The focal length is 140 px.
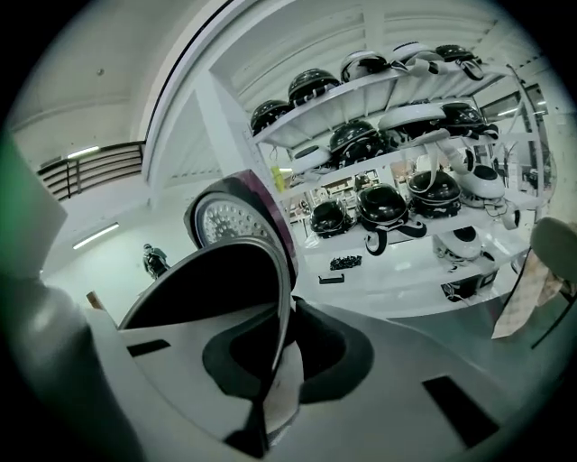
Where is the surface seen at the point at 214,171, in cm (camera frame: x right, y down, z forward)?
(-214.0, -173.5, 322.8)

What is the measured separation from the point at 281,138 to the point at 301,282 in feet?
3.809

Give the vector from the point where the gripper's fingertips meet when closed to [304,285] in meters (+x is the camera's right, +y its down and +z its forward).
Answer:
(0.105, 0.361, 0.976)

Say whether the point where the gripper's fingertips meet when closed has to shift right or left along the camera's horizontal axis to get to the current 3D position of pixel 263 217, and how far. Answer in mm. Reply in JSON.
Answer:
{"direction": "left", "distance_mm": 36}

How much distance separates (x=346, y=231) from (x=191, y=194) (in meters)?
5.249

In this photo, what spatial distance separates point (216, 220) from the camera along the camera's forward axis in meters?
0.260

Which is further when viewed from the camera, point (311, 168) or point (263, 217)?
point (311, 168)

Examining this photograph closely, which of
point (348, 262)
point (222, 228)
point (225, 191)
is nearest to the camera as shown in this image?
point (225, 191)

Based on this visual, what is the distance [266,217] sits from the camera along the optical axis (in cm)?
20.1

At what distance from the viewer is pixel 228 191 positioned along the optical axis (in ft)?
0.650

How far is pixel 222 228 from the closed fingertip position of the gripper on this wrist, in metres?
0.223

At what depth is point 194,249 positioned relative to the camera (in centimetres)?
366.9

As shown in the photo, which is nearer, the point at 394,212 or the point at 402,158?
the point at 402,158

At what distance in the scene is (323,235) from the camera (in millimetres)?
1024

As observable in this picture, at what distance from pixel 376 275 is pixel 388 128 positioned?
1013 millimetres

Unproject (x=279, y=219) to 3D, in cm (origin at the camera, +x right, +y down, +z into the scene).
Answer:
(-1.9, -2.4, 21.1)

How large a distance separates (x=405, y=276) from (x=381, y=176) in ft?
16.265

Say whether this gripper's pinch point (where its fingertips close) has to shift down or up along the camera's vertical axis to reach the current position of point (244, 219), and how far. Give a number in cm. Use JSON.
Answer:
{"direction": "up", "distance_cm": 8.0}

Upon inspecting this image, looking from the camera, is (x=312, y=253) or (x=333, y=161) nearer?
(x=333, y=161)

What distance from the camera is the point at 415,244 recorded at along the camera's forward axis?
3.403 feet

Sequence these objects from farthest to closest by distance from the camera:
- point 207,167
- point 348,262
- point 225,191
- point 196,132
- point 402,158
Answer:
1. point 207,167
2. point 196,132
3. point 348,262
4. point 402,158
5. point 225,191

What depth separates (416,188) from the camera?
20.47 inches

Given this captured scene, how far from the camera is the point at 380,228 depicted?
736mm

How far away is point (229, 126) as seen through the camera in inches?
27.71

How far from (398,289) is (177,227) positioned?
16.069 feet

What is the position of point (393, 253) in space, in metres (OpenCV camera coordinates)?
(0.934, 0.164, 1.086)

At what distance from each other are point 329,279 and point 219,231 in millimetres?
748
